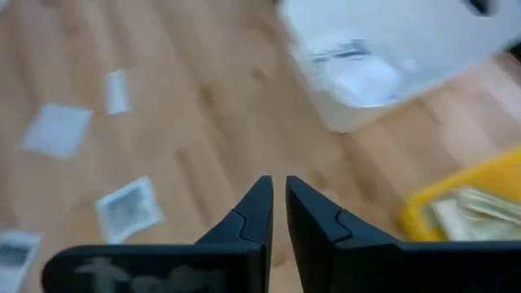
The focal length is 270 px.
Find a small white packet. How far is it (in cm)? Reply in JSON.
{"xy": [129, 212], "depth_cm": 27.3}
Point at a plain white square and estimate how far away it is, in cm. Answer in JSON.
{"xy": [54, 133], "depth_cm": 30.8}
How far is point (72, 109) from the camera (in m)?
0.32
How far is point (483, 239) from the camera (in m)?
0.23
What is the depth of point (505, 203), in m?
0.25
